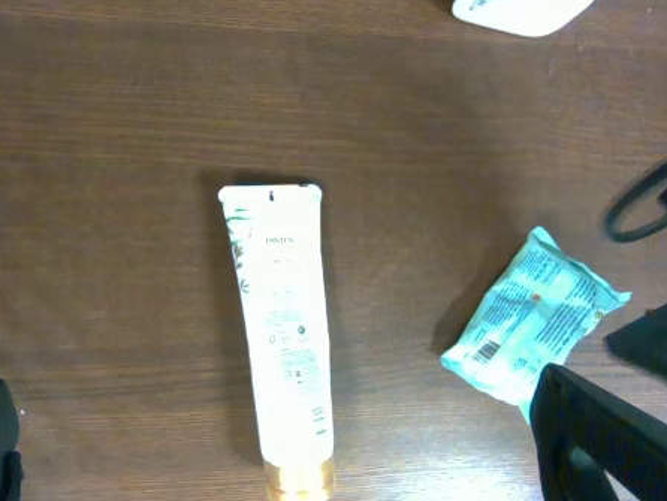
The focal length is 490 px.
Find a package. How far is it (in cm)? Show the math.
Position in the image: (549, 299)
Opposite edges: (485, 391), (581, 263)
Span in the image = sqrt((581 - 485)^2 + (391 - 263)^2) = 160 px
Real span ≈ 11.8 cm
Distance from the camera = focal length * real span / span in the image = 490 * 11.8 / 160 = 36.1 cm
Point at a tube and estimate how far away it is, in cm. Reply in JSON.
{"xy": [272, 211], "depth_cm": 34.1}
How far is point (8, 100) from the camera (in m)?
0.337
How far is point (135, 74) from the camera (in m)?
0.350
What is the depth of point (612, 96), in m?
0.402
